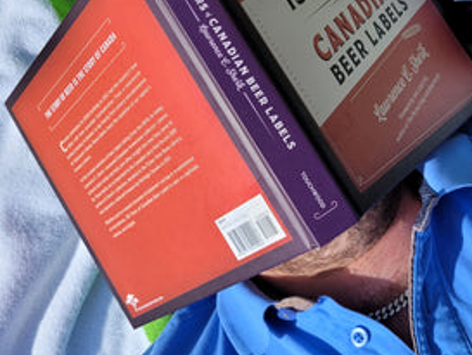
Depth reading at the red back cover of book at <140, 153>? 600 mm.
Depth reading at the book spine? 560 mm.
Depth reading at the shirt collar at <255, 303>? 720 mm.
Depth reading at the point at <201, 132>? 571 mm.
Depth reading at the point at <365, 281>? 725 mm.
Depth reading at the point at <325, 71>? 591 mm.
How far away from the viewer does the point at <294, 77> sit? 574 mm.
